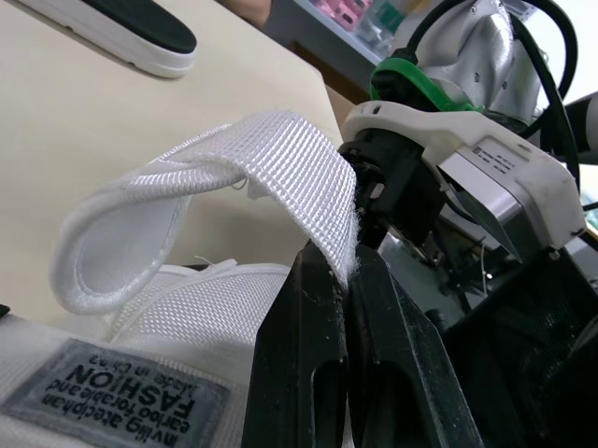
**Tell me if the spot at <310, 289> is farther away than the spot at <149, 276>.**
no

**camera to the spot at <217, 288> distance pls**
11 cm

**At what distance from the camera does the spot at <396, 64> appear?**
17 cm

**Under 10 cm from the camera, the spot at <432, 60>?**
no

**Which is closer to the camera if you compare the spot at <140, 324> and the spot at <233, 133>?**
the spot at <233, 133>

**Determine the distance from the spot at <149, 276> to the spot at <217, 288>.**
2 cm

